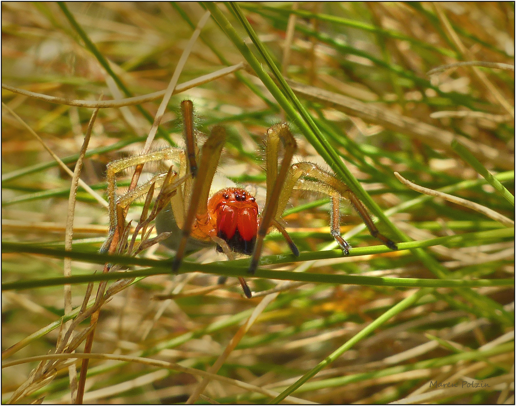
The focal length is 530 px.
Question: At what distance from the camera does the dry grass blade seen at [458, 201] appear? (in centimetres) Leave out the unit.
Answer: 4.0

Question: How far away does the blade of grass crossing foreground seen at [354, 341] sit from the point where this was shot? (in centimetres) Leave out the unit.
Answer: 4.4

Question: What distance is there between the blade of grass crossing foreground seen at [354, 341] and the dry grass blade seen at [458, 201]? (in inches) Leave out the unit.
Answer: 0.6

